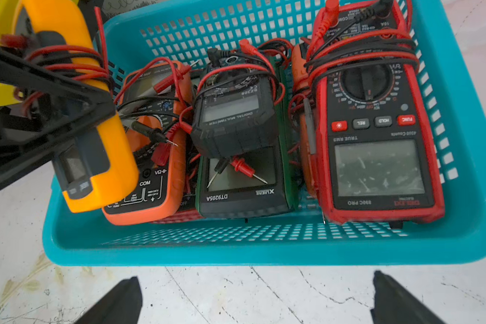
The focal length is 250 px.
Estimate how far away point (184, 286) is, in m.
0.280
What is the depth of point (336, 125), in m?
0.193
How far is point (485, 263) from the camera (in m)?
0.220
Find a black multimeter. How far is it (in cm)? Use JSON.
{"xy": [234, 123], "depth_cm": 17.9}
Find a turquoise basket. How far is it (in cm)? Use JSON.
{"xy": [268, 5], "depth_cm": 27.8}
